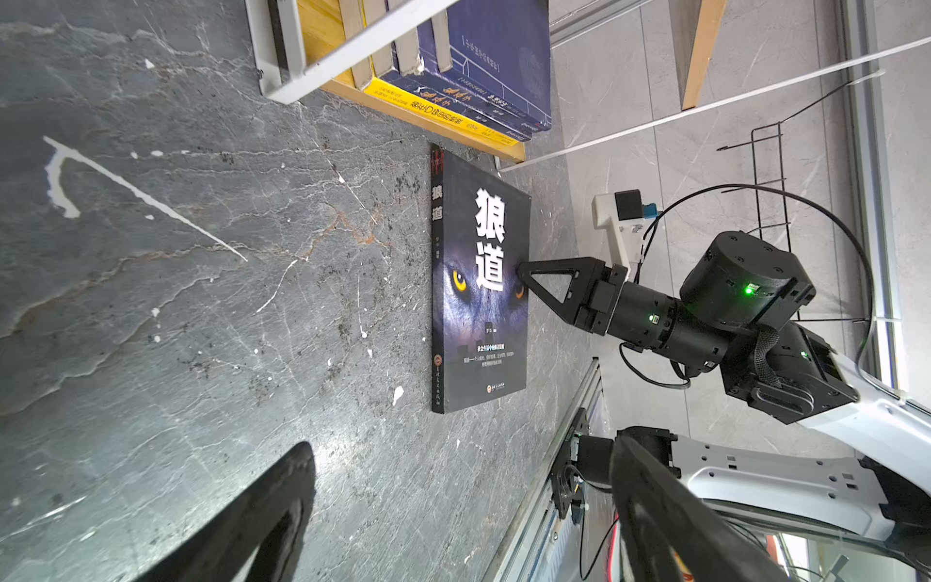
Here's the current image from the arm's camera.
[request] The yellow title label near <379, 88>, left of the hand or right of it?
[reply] Left, that's it.
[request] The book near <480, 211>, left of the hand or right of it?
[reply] Right, that's it.
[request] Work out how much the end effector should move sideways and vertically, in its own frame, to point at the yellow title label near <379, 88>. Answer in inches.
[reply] Go 1.8 in left and 3.7 in up.
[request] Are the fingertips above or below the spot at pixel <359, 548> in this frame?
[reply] In the frame, the fingertips are above the spot at pixel <359, 548>.
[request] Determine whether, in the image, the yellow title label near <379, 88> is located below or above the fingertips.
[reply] In the image, the yellow title label near <379, 88> is above the fingertips.
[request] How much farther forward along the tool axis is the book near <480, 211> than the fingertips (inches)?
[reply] That'd be 9.8 in.
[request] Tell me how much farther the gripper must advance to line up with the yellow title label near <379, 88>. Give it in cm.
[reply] The yellow title label near <379, 88>: 14.0 cm.
